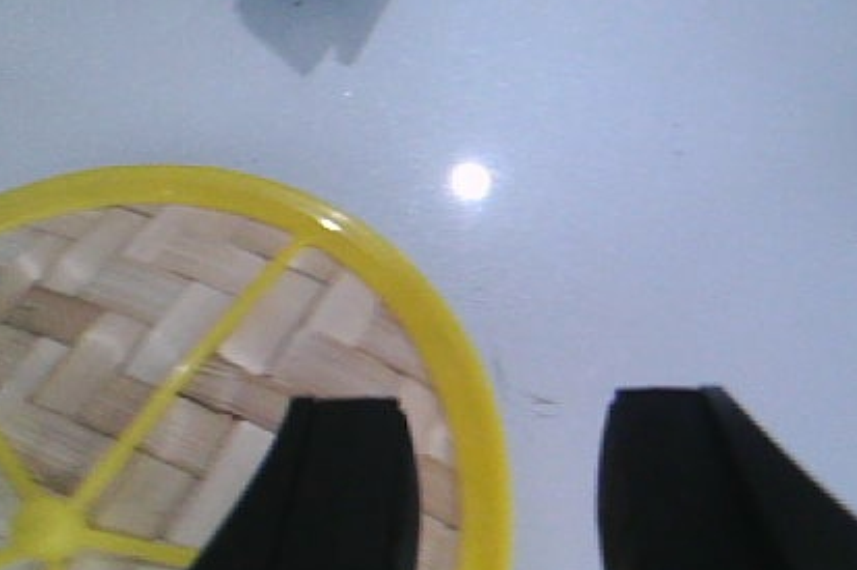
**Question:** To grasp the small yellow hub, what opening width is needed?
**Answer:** About 0.017 meters.

